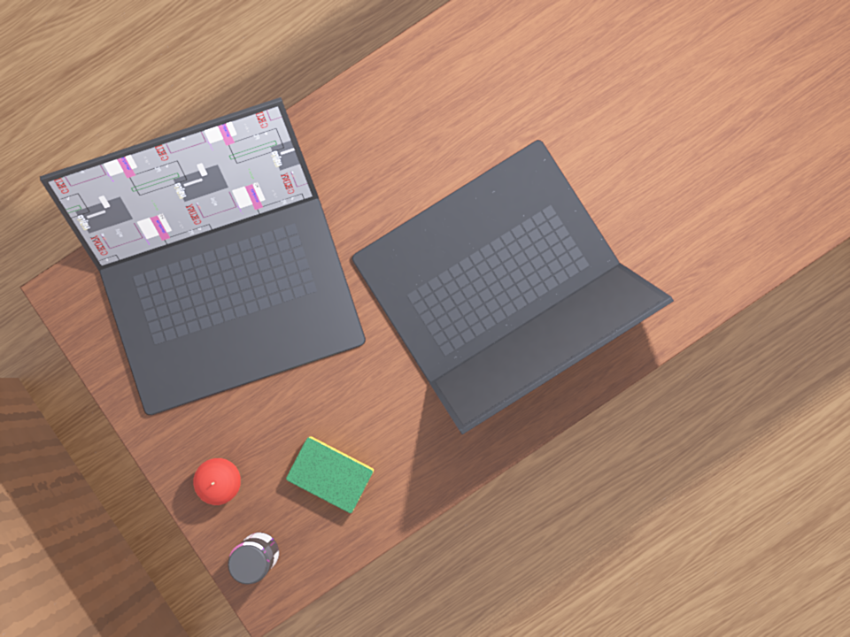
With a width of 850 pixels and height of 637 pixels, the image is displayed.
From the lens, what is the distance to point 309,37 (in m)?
2.753

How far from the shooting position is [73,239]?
2733 millimetres

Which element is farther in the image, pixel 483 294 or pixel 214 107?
pixel 214 107

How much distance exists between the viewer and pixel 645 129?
6.635 feet

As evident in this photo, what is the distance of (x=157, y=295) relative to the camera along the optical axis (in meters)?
1.998

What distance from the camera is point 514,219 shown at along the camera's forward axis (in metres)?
2.004

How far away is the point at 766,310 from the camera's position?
272.4 centimetres

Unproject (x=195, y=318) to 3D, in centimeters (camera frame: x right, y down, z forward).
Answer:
(-35.4, -0.1, 199.6)

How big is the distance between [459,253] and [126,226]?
1.663 ft

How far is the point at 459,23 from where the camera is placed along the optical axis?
2.031 m

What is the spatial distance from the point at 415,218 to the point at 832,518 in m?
1.252

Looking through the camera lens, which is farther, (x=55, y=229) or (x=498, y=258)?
(x=55, y=229)

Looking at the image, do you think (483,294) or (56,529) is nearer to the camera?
(483,294)

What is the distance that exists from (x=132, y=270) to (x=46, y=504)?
0.615m

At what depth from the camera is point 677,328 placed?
6.585 feet

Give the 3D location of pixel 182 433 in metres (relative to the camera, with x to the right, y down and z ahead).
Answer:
(-0.374, 0.177, 2.000)

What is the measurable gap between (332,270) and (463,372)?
259 mm

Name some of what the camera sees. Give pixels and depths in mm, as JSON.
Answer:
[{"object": "jar", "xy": [253, 558], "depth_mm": 1848}, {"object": "laptop", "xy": [504, 286], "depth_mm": 1998}]
